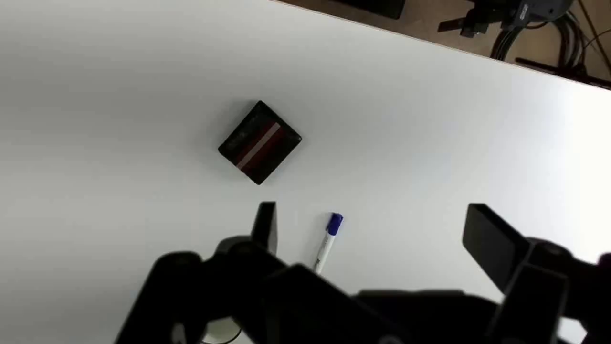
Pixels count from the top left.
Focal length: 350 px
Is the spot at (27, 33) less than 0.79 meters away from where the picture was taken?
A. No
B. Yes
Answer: B.
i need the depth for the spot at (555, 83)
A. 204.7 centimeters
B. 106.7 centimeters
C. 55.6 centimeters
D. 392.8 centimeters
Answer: C.
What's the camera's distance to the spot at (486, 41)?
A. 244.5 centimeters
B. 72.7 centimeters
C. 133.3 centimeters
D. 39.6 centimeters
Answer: C.
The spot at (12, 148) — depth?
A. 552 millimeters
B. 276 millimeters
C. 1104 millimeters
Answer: A.
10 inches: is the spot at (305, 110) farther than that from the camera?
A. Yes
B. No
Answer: A.
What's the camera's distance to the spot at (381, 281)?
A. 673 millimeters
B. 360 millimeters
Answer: A.
